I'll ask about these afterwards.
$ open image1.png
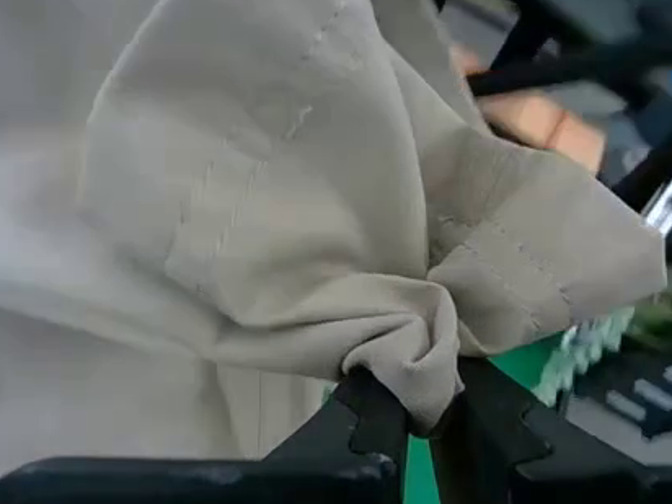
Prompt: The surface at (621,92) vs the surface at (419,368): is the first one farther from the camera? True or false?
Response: true

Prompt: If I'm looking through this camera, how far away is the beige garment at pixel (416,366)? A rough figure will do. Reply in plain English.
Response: Relative to the camera, the beige garment at pixel (416,366) sits at a depth of 8 cm.

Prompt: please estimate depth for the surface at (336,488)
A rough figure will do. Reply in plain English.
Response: The surface at (336,488) is at a depth of 3 cm.

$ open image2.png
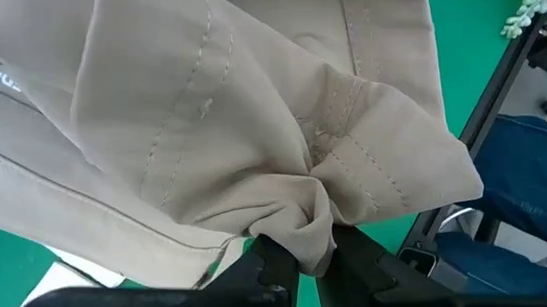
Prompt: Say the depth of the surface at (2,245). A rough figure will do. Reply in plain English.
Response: Along the camera's viewing axis, the surface at (2,245) is 24 cm out.

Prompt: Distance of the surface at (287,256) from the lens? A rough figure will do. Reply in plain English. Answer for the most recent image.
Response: The distance between the lens and the surface at (287,256) is 7 cm.

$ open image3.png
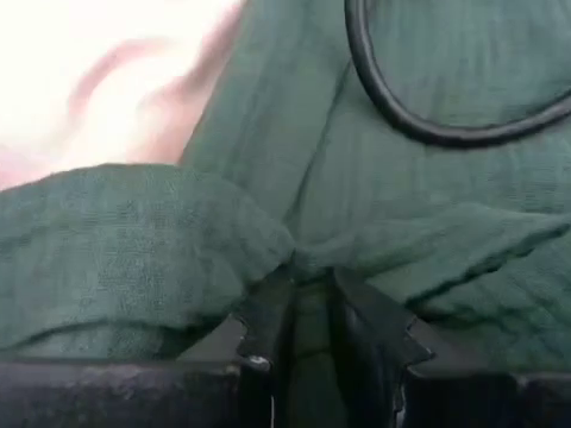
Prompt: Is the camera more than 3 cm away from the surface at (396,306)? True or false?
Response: true

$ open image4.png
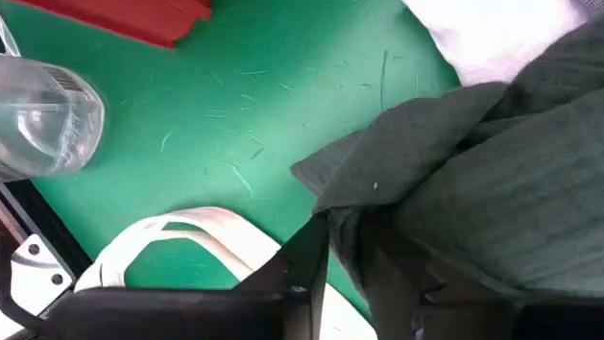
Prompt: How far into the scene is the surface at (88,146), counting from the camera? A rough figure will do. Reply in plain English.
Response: The surface at (88,146) appears at a camera distance of 23 cm.

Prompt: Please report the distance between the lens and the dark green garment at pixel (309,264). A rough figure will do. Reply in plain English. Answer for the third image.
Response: The distance between the camera and the dark green garment at pixel (309,264) comes out to 10 cm.

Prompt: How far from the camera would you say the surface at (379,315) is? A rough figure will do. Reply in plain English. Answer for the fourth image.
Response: Along the camera's viewing axis, the surface at (379,315) is 8 cm out.

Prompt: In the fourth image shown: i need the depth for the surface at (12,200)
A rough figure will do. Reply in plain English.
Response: The depth of the surface at (12,200) is 24 cm.

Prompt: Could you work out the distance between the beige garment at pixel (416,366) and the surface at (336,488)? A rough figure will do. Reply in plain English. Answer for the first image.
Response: From the beige garment at pixel (416,366) to the surface at (336,488) it is 5 cm.

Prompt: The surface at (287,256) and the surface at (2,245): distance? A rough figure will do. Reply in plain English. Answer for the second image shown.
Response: The actual distance between the surface at (287,256) and the surface at (2,245) is close to 27 cm.

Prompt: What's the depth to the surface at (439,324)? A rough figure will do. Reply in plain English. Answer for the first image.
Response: The distance between the lens and the surface at (439,324) is 9 cm.

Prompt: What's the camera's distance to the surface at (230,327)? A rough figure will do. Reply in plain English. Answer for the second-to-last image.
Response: Along the camera's viewing axis, the surface at (230,327) is 7 cm out.

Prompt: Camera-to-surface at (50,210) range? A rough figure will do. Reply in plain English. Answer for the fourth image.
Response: The depth of the surface at (50,210) is 25 cm.

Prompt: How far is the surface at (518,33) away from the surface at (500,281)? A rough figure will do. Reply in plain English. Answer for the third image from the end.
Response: The distance separating the surface at (518,33) and the surface at (500,281) is roughly 27 cm.

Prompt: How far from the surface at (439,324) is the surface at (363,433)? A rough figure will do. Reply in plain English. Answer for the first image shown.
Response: Measured point to point, the surface at (363,433) and the surface at (439,324) are 3 cm apart.

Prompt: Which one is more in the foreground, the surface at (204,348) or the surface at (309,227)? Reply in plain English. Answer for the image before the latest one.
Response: Depth-wise, of the surface at (204,348) and the surface at (309,227), the nearer is the surface at (204,348).

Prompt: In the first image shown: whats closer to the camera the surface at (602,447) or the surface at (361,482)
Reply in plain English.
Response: Between the surface at (602,447) and the surface at (361,482), the one that comes first in depth is the surface at (361,482).

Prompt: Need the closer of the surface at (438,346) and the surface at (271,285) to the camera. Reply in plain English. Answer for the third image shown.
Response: In the depth comparison of the surface at (438,346) and the surface at (271,285), the closer one is the surface at (438,346).

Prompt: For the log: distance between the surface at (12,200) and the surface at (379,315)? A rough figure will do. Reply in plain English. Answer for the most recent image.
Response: The surface at (379,315) lies at a distance from the surface at (12,200) of about 30 cm.

